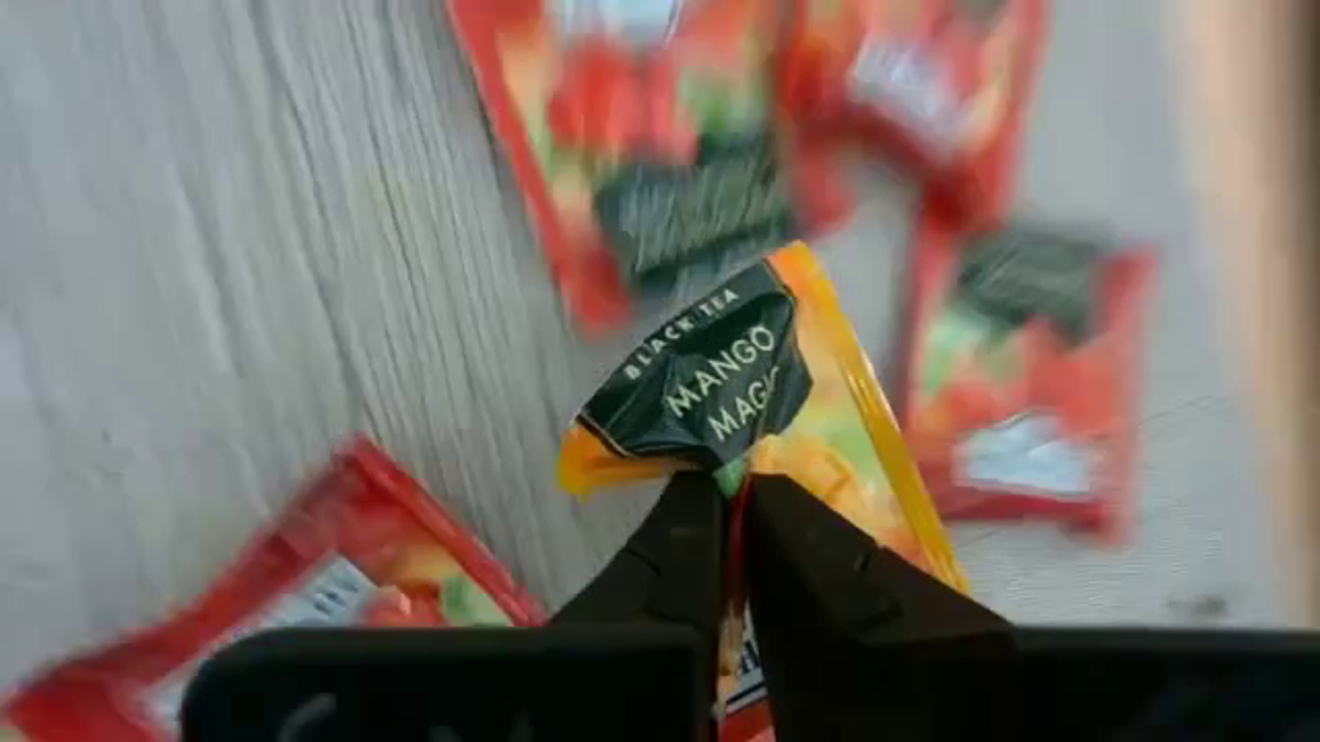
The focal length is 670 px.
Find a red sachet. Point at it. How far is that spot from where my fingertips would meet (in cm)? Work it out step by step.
Where the fingertips would meet: at (728, 489), depth ~ 10.9 cm
Red sachet: at (1028, 295), depth ~ 16.2 cm
Forward = object depth - fingertip depth = 16.2 - 10.9 = 5.3 cm
Right of the fingertips ~ 7.8 cm
Down from the fingertips ~ -3.8 cm
Distance = sqrt(forward**2 + right**2 + down**2) = sqrt(5.3**2 + 7.8**2 + (-3.8)**2) = 10.2 cm
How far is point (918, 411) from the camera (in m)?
0.151
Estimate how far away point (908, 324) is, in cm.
15.3
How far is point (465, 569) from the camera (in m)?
0.120
